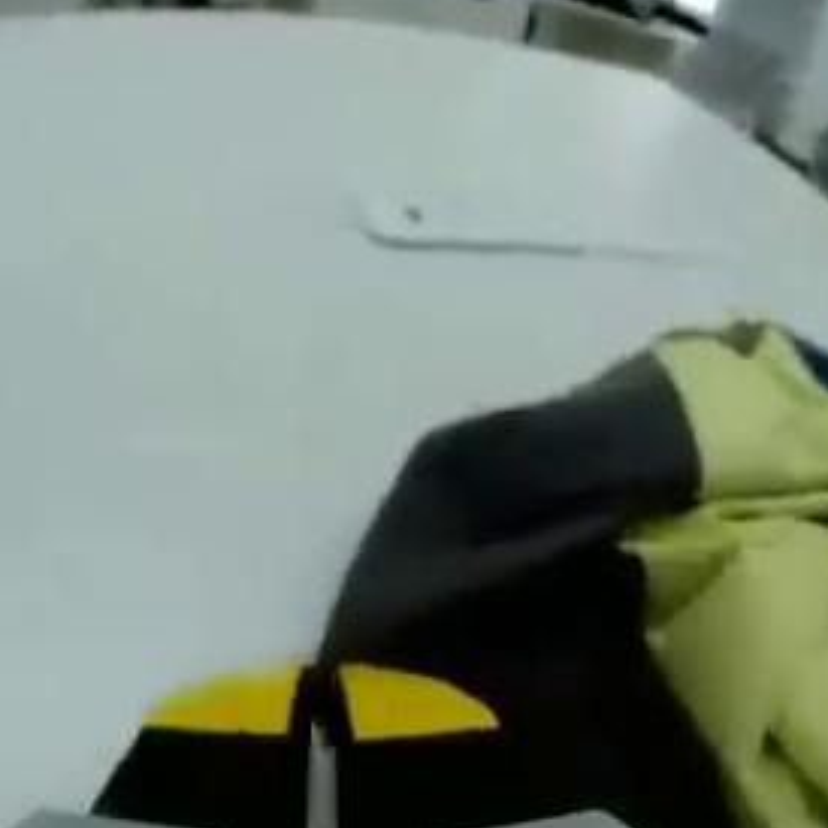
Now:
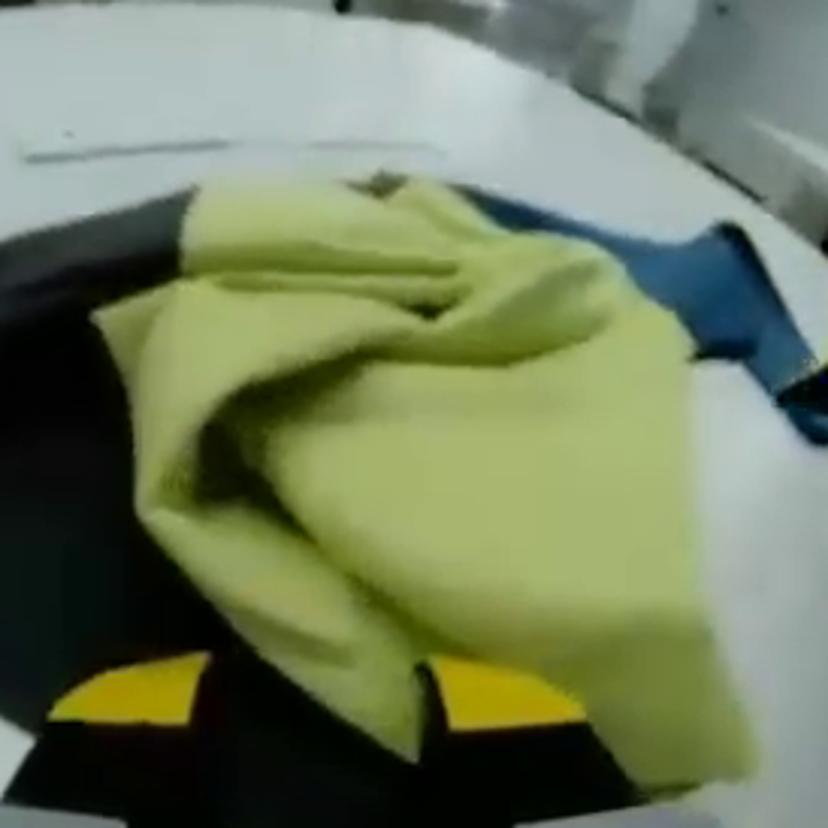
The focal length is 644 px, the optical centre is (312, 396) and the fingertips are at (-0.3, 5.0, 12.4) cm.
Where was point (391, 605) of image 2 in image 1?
[826, 807]
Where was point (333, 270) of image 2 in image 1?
[790, 492]
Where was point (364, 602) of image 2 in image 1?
[810, 805]
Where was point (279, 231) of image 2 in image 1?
[751, 445]
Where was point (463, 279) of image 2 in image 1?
out of view
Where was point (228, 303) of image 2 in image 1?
[777, 559]
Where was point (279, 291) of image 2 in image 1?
[764, 520]
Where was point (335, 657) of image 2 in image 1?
out of view
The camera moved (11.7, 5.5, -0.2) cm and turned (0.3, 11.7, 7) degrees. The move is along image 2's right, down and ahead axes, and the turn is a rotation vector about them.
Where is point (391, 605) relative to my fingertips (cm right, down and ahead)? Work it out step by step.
In image 1: (826, 807)
Lens distortion: too large to triangulate
Depth by eye ≈ 13.1 cm
Right of the camera ≈ 1.7 cm
Down from the camera ≈ 4.5 cm
From the fingertips = (right, down, depth) - fingertips = (1.7, 4.5, 13.1) - (-0.3, 5.0, 12.4) = (2.0, -0.5, 0.7) cm
Between the fingers? maybe
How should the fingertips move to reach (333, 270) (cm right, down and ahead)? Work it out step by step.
In image 1: (790, 492)
Lens distortion: too large to triangulate
Depth by eye ≈ 20.1 cm
Right of the camera = (x - centre x) * depth / focal length = (333 - 312) * 20.1 / 644 = 0.7 cm
Down from the camera = (y - centre y) * depth / focal length = (270 - 396) * 20.1 / 644 = -3.9 cm
From the fingertips = (right, down, depth) - fingertips = (0.7, -3.9, 20.1) - (-0.3, 5.0, 12.4) = (1.0, -8.9, 7.7) cm
Between the fingers? no
